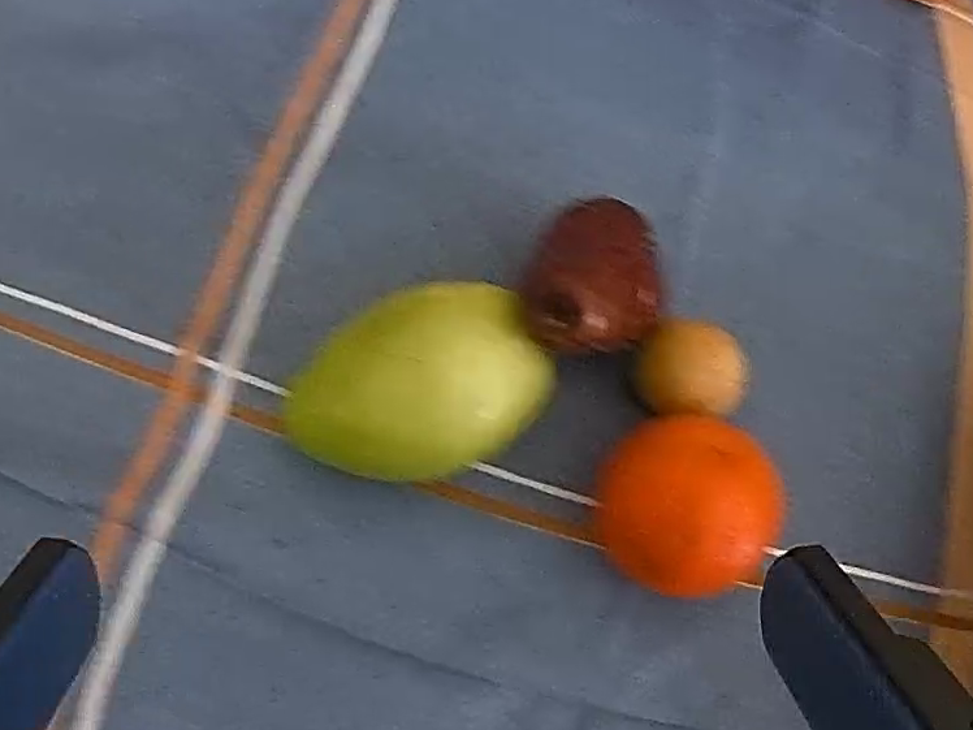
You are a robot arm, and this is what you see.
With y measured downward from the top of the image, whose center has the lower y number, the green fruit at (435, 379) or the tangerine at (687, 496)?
the green fruit
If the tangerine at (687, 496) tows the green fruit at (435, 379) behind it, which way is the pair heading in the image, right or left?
right
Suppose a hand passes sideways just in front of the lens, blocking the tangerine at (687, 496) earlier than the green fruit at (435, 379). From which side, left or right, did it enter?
right
